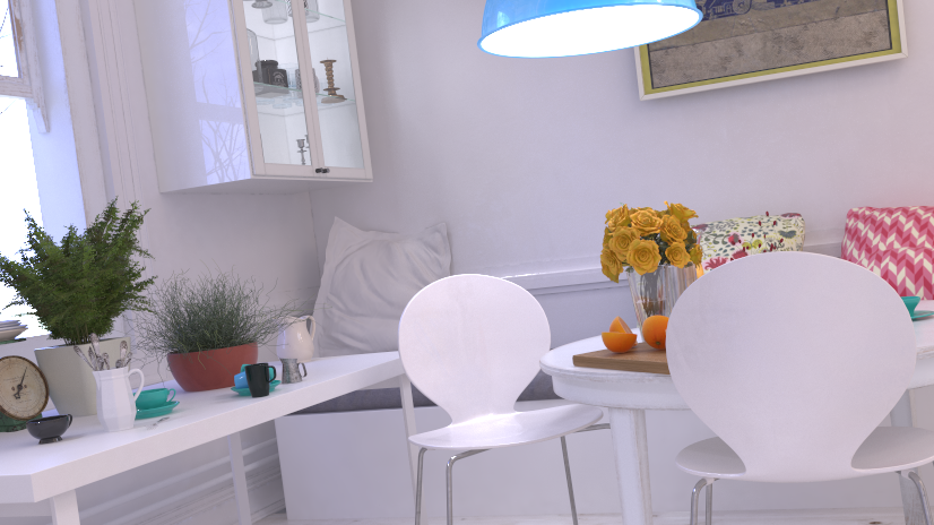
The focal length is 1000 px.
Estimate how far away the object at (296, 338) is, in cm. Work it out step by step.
Edge pixels: (301, 316), (301, 361)
Actual span ~ 14.3 cm
Span in the image = 361 - 316 = 45 px
Depth = focal length * actual span / span in the image = 1000 * 14.3 / 45 = 317.8 cm
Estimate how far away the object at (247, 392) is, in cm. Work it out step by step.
Edge pixels: (232, 390), (280, 382)
Actual span ~ 12.0 cm
Span in the image = sqrt((280 - 232)**2 + (390 - 382)**2) = 49 px
Depth = focal length * actual span / span in the image = 1000 * 12.0 / 49 = 244.9 cm
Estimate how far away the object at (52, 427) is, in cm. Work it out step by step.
Edge pixels: (26, 427), (72, 419)
Actual span ~ 9.5 cm
Span in the image = sqrt((72 - 26)**2 + (427 - 419)**2) = 47 px
Depth = focal length * actual span / span in the image = 1000 * 9.5 / 47 = 202.1 cm
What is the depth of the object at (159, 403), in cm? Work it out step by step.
Edge pixels: (136, 409), (178, 403)
Actual span ~ 9.6 cm
Span in the image = sqrt((178 - 136)**2 + (409 - 403)**2) = 42 px
Depth = focal length * actual span / span in the image = 1000 * 9.6 / 42 = 228.6 cm
